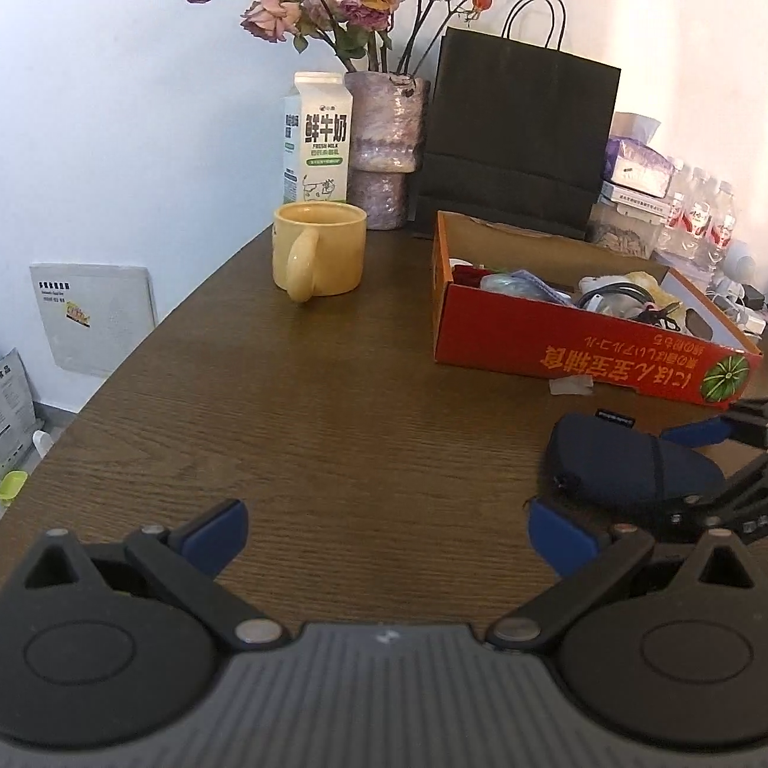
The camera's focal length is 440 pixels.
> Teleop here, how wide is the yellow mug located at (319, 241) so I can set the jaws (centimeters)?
~9.2 centimeters
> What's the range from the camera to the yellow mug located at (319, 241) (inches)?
~15.5 inches
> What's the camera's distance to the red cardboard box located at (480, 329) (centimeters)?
~33.3 centimeters
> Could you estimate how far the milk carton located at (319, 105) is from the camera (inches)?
~18.7 inches
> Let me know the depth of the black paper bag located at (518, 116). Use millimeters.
~506 millimeters
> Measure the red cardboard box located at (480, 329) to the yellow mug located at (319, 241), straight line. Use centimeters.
~17.6 centimeters
